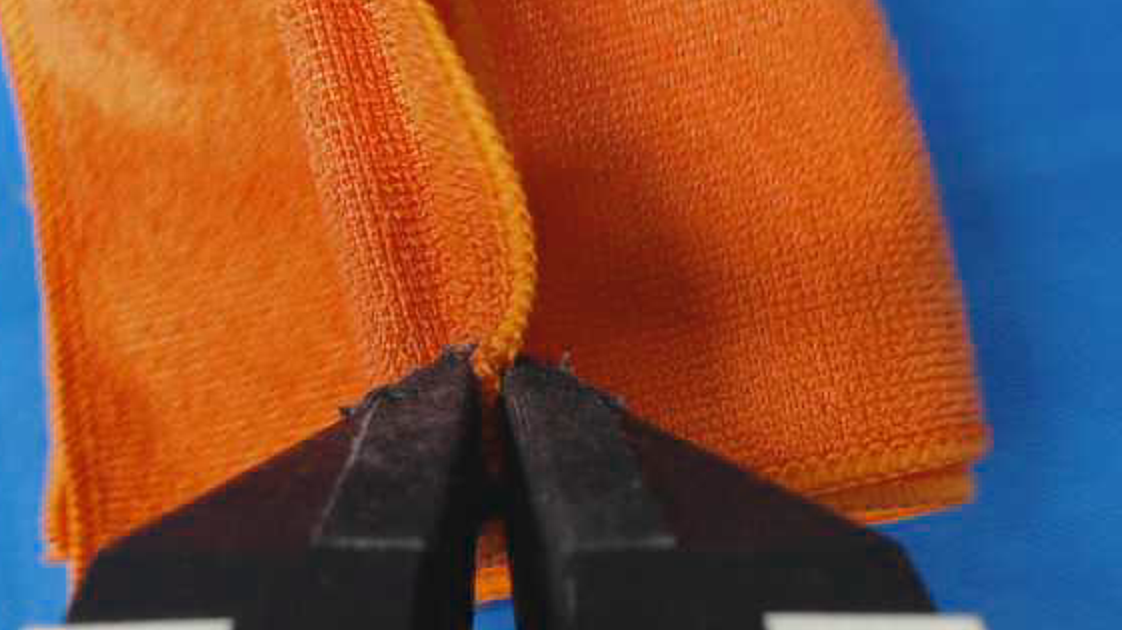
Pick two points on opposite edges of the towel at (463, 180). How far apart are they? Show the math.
True span ~ 14.2 cm
Opposite edges: (34, 211), (922, 149)
Apparent span = sqrt((922 - 34)**2 + (211 - 149)**2) = 890 px
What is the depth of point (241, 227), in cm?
21.4
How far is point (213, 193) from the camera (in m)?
0.216
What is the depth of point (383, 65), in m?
0.186
